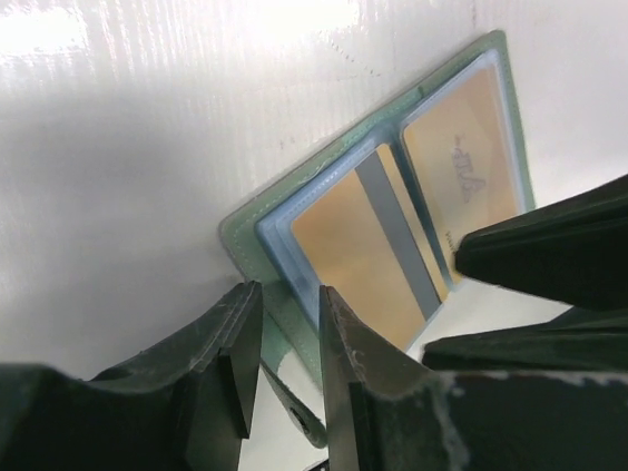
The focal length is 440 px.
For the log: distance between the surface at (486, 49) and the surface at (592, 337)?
157 millimeters
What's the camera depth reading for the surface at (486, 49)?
202 millimeters
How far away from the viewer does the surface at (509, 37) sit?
210 millimeters
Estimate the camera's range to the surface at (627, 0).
257 millimeters
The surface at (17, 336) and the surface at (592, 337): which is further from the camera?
the surface at (17, 336)
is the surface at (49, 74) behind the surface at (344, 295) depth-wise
no
